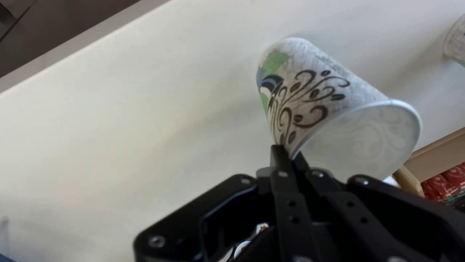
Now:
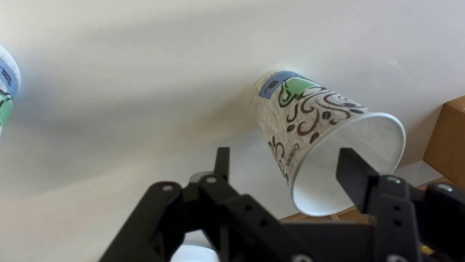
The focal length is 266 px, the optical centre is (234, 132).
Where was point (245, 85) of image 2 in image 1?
[445, 29]
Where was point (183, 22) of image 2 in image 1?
out of view
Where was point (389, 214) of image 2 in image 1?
on the gripper
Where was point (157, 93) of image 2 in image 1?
[379, 54]
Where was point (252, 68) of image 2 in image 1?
[455, 12]
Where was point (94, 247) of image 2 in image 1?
hidden
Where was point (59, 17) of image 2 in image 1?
[333, 16]
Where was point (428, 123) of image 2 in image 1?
out of view
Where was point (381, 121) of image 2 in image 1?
moved
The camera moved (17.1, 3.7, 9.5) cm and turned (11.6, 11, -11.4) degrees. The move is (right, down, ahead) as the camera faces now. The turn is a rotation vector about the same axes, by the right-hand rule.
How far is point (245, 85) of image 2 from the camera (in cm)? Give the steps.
Same point in image 1: (445, 29)
Lens distortion: small
With the camera's turn undone = (445, 29) rotated by (-11.6, -11, 11.4) degrees = (375, 127)
Disparity in x = 375 − 245 = 130 px
Pixels from centre = 375 − 234 = 141 px
Depth = (focal length × move right − pixels from centre × move ahead) / disparity = (266 × 17.1 − 141 × 9.5) / 130 = (4548.6 − 1339.5) / 130 = 3209.1 / 130 = 24.7 cm
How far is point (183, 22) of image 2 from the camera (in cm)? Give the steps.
Same point in image 1: out of view, so can't triangulate
Depth by eye ≈ 20.1 cm
